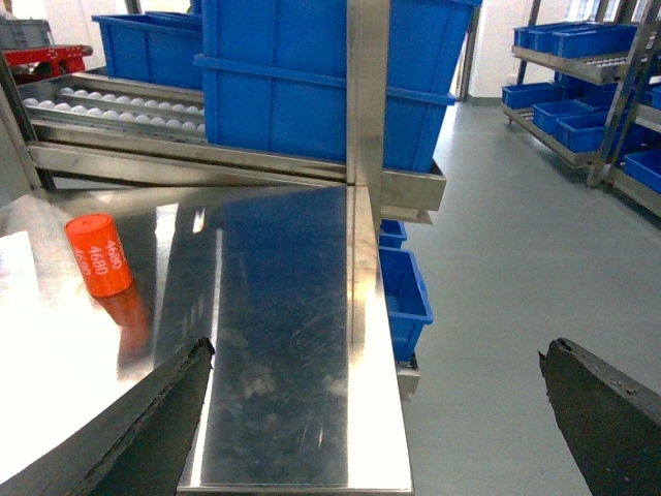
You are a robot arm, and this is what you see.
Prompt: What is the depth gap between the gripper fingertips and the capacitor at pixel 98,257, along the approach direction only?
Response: 30.2 centimeters

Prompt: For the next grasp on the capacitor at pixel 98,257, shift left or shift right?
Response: Left

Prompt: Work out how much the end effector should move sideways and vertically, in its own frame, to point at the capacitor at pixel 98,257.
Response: Left by 27.1 centimeters, down by 15.3 centimeters

